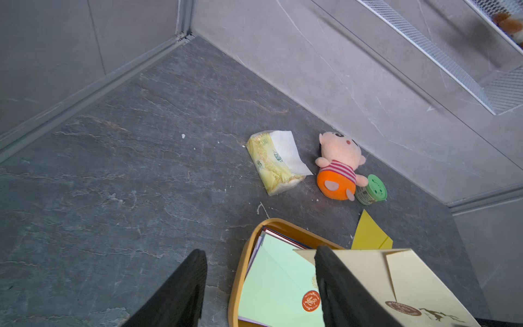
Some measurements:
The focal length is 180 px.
Q: Where does the plush doll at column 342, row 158 lie, in metres, relative to the point between the gripper's closed fingertips? Use camera axes x right, y down, z forward.
A: (0.198, -0.046, 0.352)
Q: What are the components, in metres, of the vector that starts at the fingertips and ends at the red seal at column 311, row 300? Use camera axes x right, y down, z forward.
A: (0.076, 0.154, 0.182)
